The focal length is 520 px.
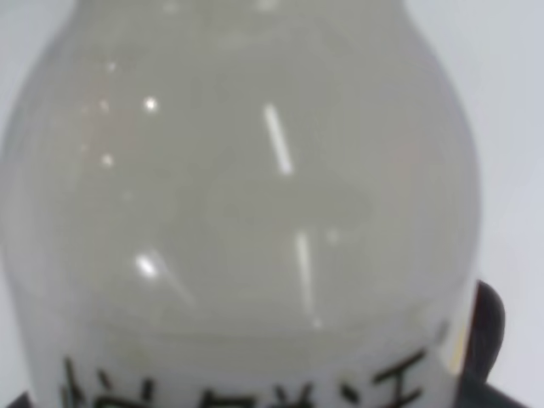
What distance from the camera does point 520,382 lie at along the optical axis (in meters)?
0.31

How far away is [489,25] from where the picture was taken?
348 millimetres

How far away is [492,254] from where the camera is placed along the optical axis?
32.7cm

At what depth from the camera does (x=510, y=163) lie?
0.34 metres

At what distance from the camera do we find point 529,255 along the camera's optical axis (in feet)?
1.09

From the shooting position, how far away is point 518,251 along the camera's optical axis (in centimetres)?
33.1

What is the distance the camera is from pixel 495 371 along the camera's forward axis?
0.31m

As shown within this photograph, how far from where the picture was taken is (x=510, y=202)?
1.103 ft

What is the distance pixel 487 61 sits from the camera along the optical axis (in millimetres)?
344

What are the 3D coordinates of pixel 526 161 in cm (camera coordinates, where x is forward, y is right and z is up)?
(33.7, 16.0, 3.4)

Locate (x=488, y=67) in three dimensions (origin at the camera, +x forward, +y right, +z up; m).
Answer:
(0.343, 0.138, 0.096)
